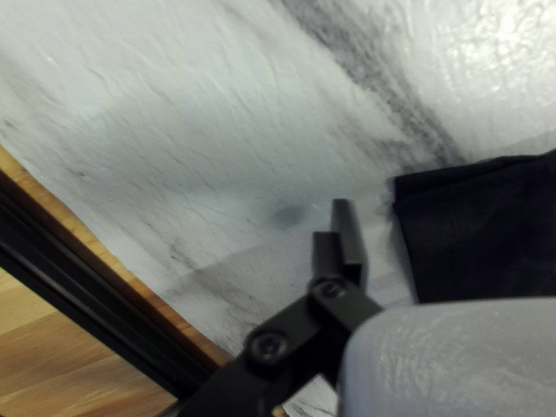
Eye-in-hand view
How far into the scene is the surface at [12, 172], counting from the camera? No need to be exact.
about 16 centimetres
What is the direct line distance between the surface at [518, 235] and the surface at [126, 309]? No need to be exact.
about 19 centimetres
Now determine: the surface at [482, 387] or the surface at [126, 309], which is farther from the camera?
the surface at [126, 309]
